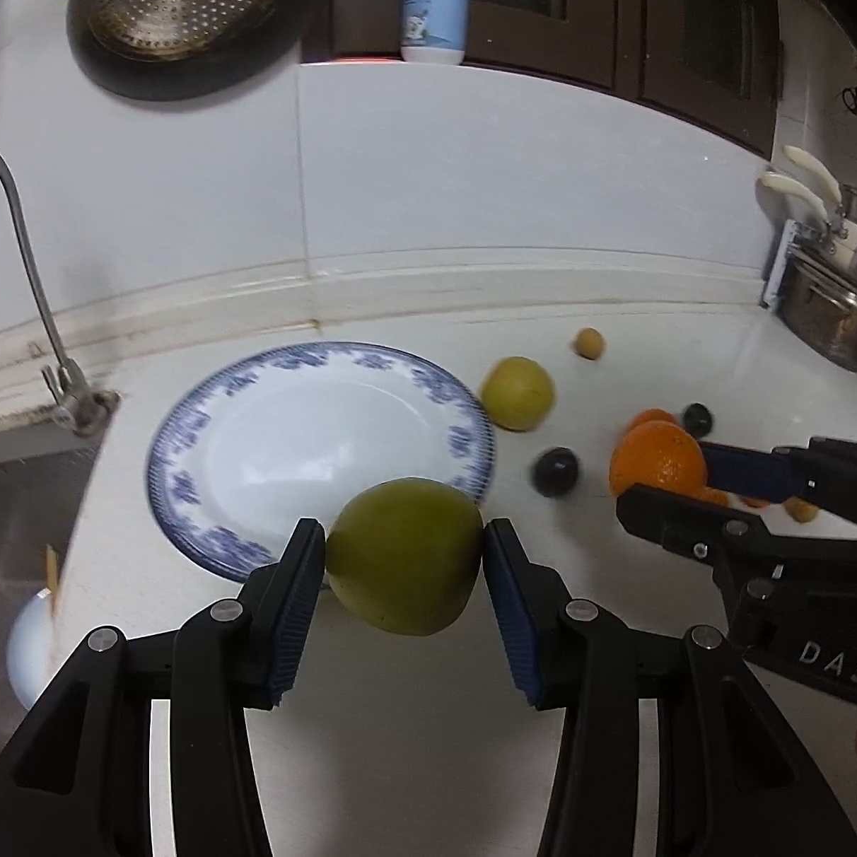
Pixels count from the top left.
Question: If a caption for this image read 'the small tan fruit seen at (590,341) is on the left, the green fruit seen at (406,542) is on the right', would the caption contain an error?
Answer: Yes.

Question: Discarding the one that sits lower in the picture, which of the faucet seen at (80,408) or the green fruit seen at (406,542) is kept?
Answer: The faucet.

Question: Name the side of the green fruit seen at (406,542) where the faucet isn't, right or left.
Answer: Right.

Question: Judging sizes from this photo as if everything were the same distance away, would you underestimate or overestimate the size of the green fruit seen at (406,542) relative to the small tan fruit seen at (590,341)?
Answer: Overestimate.

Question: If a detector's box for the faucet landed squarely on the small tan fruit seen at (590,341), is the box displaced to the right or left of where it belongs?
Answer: Right.

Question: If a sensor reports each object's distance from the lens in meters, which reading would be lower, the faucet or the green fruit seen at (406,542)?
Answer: The green fruit.

